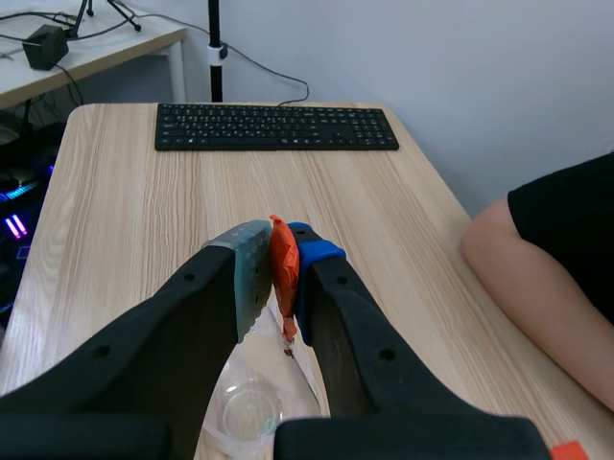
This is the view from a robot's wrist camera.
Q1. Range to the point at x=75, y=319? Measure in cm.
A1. Approximately 38.9 cm

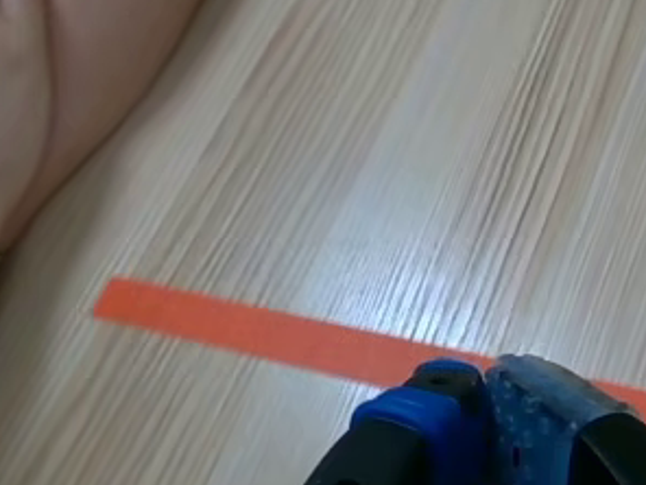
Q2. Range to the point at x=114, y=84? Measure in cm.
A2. Approximately 41.9 cm

